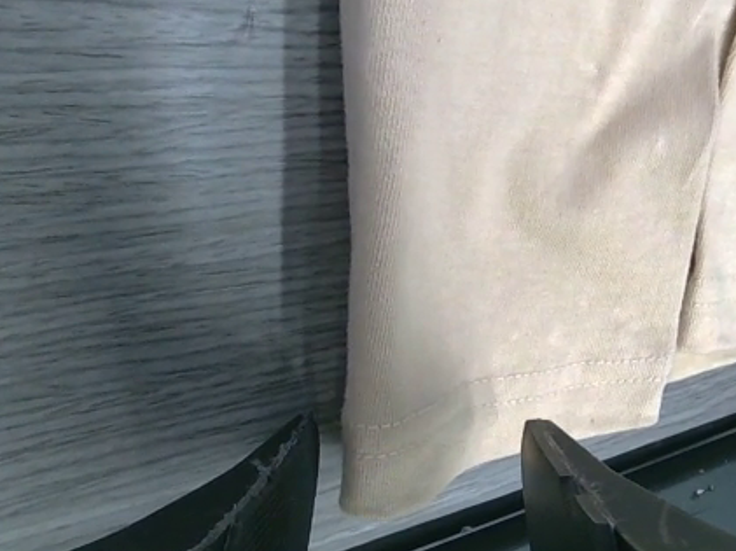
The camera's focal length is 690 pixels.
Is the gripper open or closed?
The gripper is open, with its fingers apart.

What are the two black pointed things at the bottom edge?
Gripper fingers

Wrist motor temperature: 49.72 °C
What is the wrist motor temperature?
The wrist motor temperature is 49.72 °C.

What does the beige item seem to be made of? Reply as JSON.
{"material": "fabric"}

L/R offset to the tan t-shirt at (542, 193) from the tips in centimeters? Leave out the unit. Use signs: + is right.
2.8

